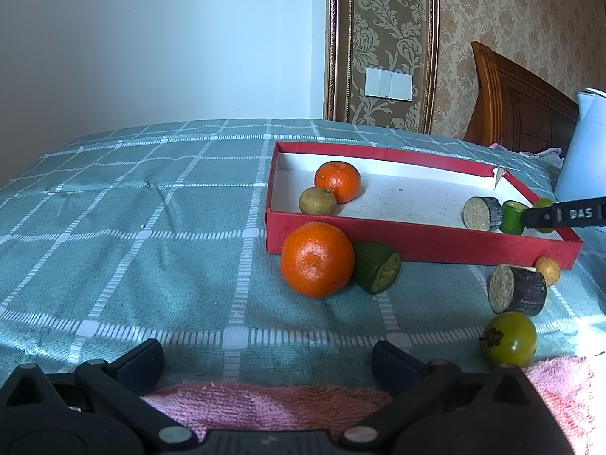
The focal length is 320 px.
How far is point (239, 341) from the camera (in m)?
0.160
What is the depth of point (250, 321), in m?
0.171
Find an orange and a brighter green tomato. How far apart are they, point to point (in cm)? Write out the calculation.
Orange: pixel (318, 255), depth ≈ 17.0 cm
Brighter green tomato: pixel (509, 338), depth ≈ 12.3 cm
Offset in the image plane ≈ 10.5 cm
Depth offset = 17.0 − 12.3 = 4.7 cm
Total distance = √(offset in the image plane² + depth offset²) = √(10.5² + 4.7²) = 11.5 cm
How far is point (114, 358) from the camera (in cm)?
14.8
